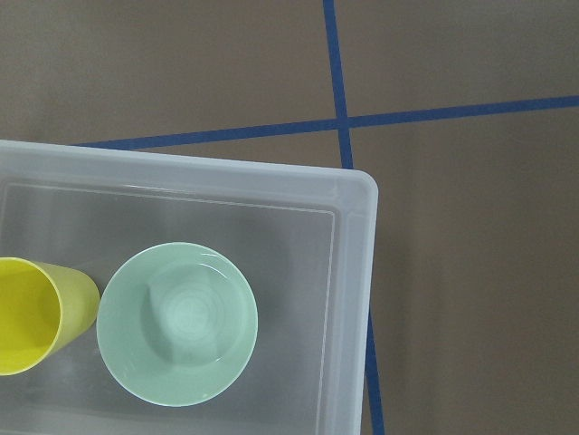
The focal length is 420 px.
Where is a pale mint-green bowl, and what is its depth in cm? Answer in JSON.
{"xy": [177, 317], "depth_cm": 35.9}
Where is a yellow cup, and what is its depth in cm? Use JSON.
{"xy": [49, 301], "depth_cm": 35.3}
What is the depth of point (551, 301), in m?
0.36
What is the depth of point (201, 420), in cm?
35.1
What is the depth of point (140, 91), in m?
0.38
